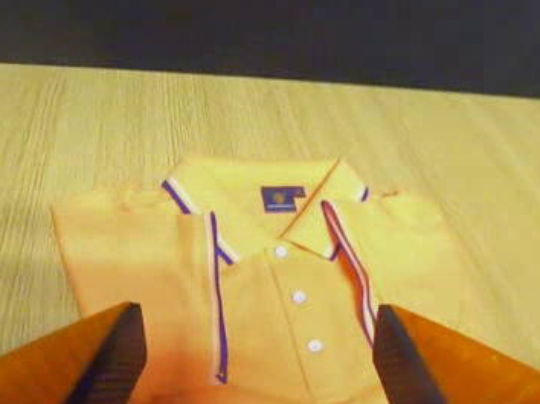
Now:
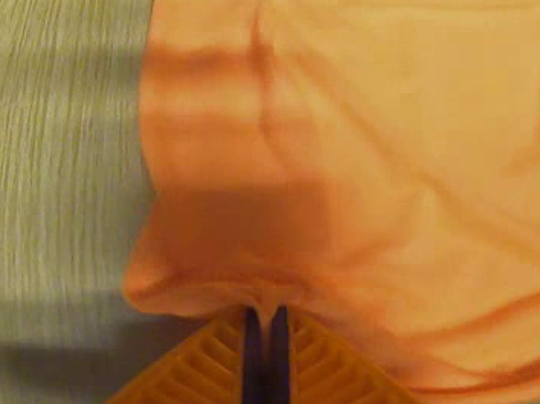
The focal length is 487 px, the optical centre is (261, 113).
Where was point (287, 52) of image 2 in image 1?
out of view
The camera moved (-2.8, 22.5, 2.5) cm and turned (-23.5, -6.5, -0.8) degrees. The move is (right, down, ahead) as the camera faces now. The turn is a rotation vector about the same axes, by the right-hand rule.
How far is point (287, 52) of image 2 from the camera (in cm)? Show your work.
Same point in image 1: out of view, so can't triangulate
Depth ~ 23.1 cm
